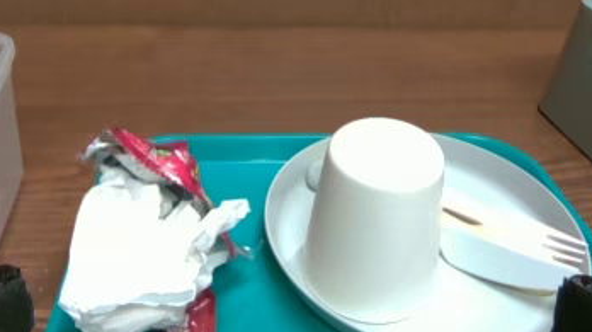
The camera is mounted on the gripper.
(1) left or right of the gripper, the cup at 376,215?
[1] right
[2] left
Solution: 1
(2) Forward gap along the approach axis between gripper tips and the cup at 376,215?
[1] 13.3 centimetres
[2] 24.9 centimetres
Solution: 1
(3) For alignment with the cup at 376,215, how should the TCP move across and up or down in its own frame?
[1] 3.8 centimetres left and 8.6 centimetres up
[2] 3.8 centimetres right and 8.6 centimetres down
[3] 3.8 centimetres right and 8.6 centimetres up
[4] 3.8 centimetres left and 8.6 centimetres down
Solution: 2
